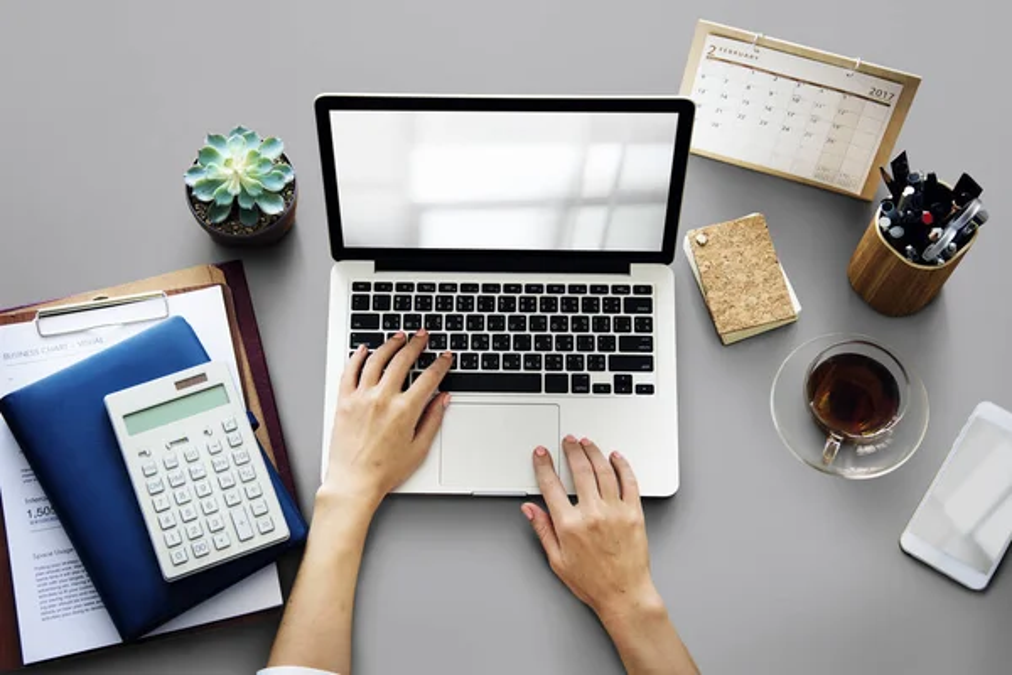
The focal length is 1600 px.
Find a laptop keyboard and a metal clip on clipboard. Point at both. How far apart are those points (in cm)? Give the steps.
Laptop keyboard: at (520, 334), depth ≈ 141.7 cm
Metal clip on clipboard: at (102, 313), depth ≈ 142.0 cm
Gap across the image ≈ 37.1 cm
Depth gap = 142.0 - 141.7 = 0.3 cm
Distance = √(gap across the image² + depth gap²) = √(37.1² + 0.3²) = 37.1 cm
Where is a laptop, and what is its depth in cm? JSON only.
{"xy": [515, 270], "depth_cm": 143.1}
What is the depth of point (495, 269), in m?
1.431
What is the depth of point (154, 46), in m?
1.521
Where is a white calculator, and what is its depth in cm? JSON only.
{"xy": [196, 469], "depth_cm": 134.8}
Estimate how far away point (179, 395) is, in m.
1.361
